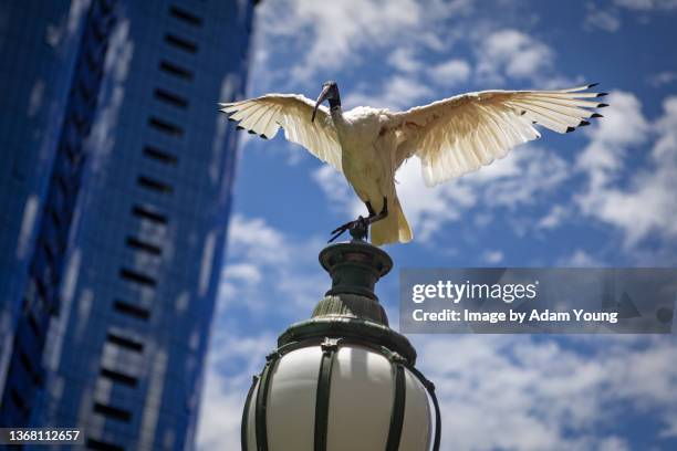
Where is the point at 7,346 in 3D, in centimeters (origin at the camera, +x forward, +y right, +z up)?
(7644, -2467, -902)

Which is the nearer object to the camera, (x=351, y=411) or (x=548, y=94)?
(x=351, y=411)

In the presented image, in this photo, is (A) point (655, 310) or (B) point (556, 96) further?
(A) point (655, 310)

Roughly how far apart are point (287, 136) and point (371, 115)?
178cm

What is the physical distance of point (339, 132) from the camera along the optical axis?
7.51 metres

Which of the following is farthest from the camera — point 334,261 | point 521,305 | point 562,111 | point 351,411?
point 521,305

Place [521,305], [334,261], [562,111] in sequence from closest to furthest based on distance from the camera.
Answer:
[334,261]
[562,111]
[521,305]

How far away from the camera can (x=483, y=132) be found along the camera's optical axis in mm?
8352

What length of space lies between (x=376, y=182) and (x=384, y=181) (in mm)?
57

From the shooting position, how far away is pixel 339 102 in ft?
25.6

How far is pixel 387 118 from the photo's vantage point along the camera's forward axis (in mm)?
7547

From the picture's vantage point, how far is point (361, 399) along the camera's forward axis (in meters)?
5.55

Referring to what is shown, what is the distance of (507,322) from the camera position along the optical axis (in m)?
9.02

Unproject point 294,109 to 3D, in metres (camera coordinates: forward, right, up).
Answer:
(8.95, -0.38, 1.01)

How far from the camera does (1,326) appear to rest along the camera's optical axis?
7544 centimetres

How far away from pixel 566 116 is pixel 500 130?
0.67m

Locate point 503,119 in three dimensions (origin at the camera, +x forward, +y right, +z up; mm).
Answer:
(8250, 1329, 849)

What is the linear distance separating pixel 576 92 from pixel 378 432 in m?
3.47

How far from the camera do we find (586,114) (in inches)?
301

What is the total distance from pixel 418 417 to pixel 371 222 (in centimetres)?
193

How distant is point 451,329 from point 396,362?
2859mm

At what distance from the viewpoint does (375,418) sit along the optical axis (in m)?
5.50

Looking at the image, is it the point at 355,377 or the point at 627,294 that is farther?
the point at 627,294
